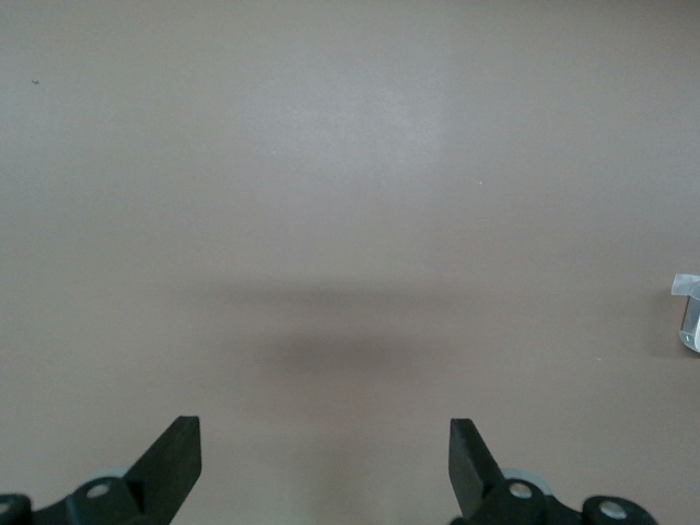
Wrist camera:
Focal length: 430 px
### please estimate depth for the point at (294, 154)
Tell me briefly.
The depth is 55.1 centimeters.

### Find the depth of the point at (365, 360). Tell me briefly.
Its depth is about 60.3 centimeters.

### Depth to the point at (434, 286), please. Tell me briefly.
That's 58.4 centimeters.

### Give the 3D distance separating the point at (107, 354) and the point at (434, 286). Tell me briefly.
Somewhere around 47.2 centimeters.

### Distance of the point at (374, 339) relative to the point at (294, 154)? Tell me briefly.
Straight line: 27.4 centimeters.

